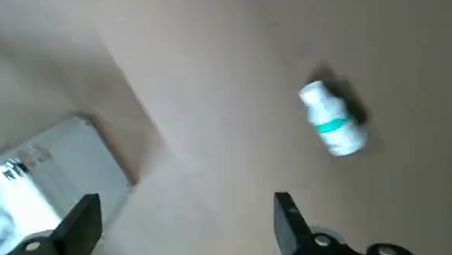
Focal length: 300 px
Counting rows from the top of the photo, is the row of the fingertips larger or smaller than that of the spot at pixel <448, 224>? smaller
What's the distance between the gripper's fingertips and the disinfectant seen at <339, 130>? approx. 29.1 cm
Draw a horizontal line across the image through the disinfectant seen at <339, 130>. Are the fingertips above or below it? below
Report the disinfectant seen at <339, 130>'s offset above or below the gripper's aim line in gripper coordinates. down by 2.2 cm
